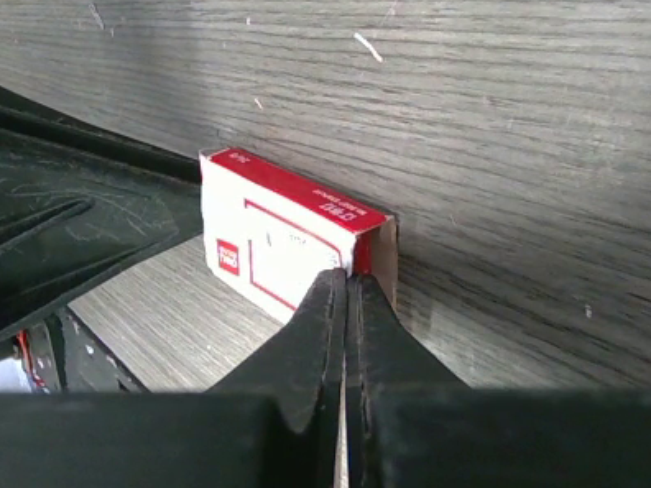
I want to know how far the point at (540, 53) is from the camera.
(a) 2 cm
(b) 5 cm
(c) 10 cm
c
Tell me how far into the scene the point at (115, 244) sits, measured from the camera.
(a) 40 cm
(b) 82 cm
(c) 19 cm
c
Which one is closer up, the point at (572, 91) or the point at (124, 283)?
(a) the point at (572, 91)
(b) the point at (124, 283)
a
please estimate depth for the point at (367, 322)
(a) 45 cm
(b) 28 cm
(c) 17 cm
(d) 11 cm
d
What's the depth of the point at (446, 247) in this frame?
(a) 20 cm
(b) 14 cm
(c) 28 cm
b
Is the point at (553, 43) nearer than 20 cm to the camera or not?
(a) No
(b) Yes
b
